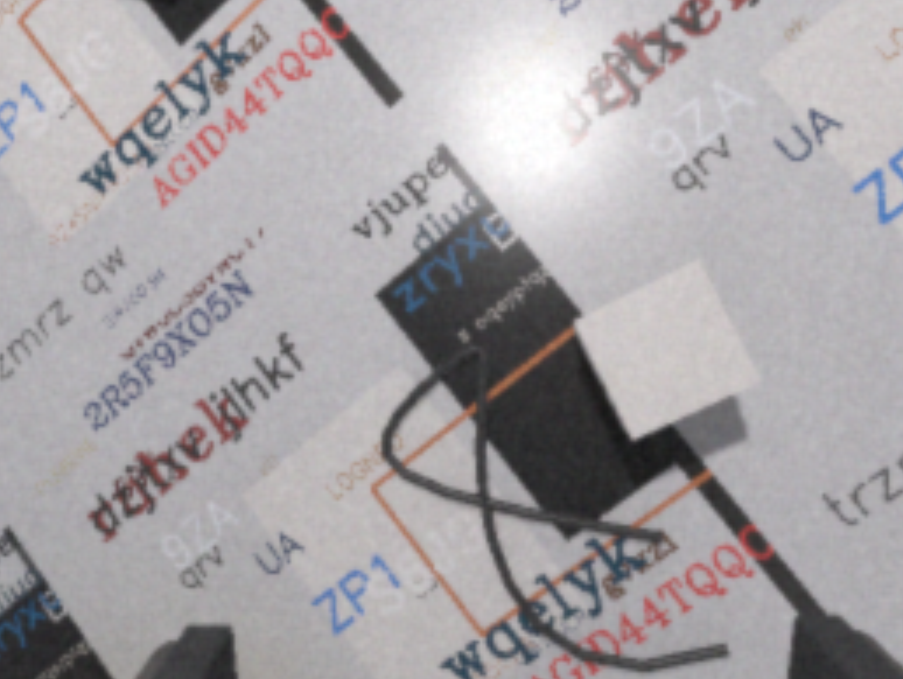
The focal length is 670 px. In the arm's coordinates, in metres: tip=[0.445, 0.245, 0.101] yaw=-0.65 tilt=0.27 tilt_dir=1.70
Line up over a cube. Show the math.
Cube: at (666, 351)
Spot straight below the gripper: (541, 515)
Offset right in the picture ~ 0.031 m
Offset up in the picture ~ 0.047 m
Picture right, in the arm's axes = (cos(yaw), sin(yaw)) = (cos(-0.65), sin(-0.65)) = (0.796, -0.605)
Picture up, in the arm's axes = (-sin(yaw), cos(yaw)) = (0.605, 0.796)
Move = offset right * picture right + offset up * picture up = 0.031 * (0.796, -0.605) + 0.047 * (0.605, 0.796) = (0.053, 0.019) m
Goal = tip + move = (0.445, 0.245) + (0.053, 0.019) = (0.498, 0.264) m
Length of the move = sqrt(0.053**2 + 0.019**2) = 0.056 m
Lined up to begin with (within 0.02 m)? 0.056 >= 0.02, so no
